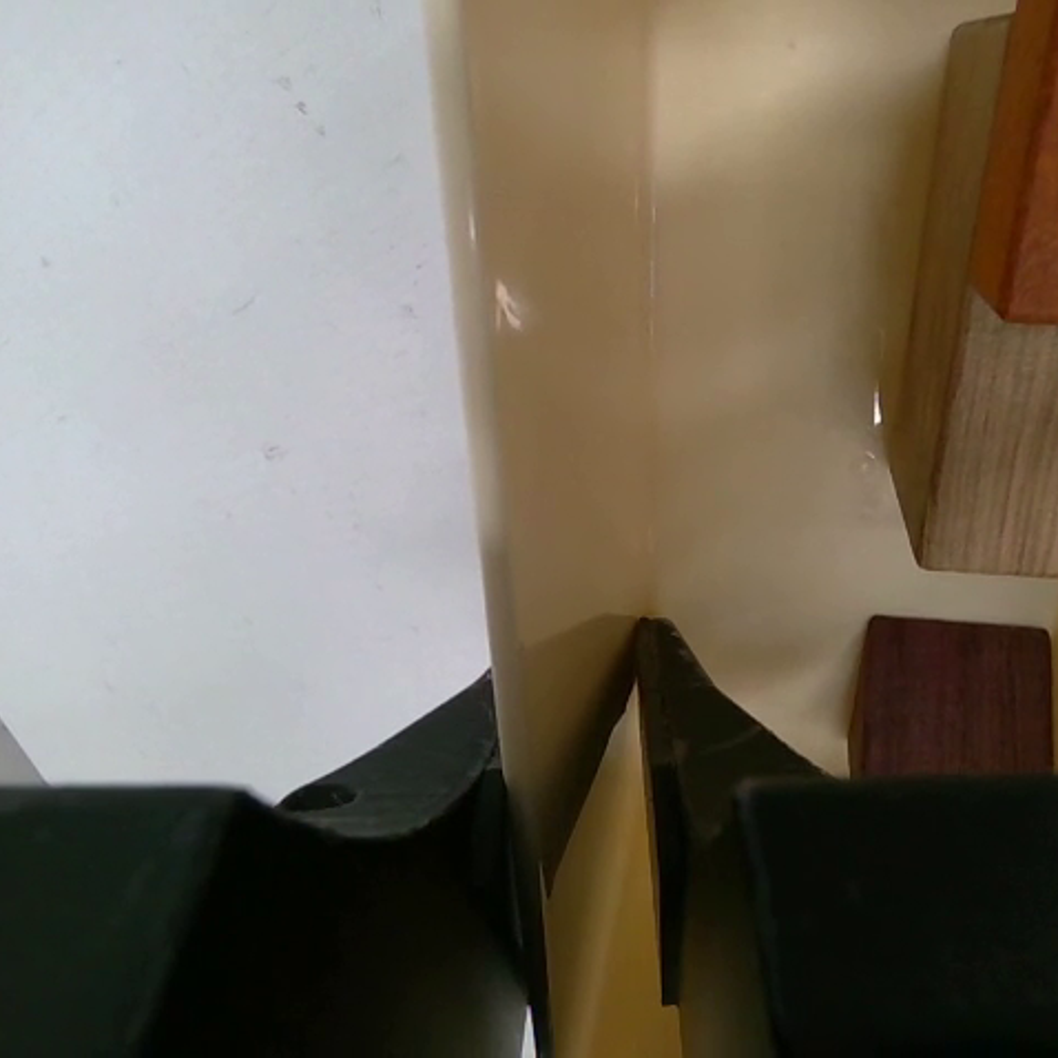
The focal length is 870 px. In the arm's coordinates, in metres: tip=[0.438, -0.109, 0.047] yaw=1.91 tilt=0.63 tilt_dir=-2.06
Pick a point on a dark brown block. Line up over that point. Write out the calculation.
Dark brown block: at (952, 693)
Spot straight below the gripper: (650, 580)
Offset right in the image ~ 0.056 m
Offset up in the image ~ -0.008 m
Image right, in the arm's axes = (cos(yaw), sin(yaw)) = (cos(1.91), sin(1.91)) = (-0.333, 0.943)
Image up, in the arm's axes = (-sin(yaw), cos(yaw)) = (-0.943, -0.333)
Move = offset right * image right + offset up * image up = 0.056 * (-0.333, 0.943) + (-0.008) * (-0.943, -0.333) = (-0.011, 0.055) m
New position = tip + move = (0.438, -0.109) + (-0.011, 0.055) = (0.427, -0.054) m
Length of the move = sqrt((-0.011)**2 + 0.055**2) = 0.056 m
Lined up before the move (within 0.02 m)? 0.056 >= 0.02, so no
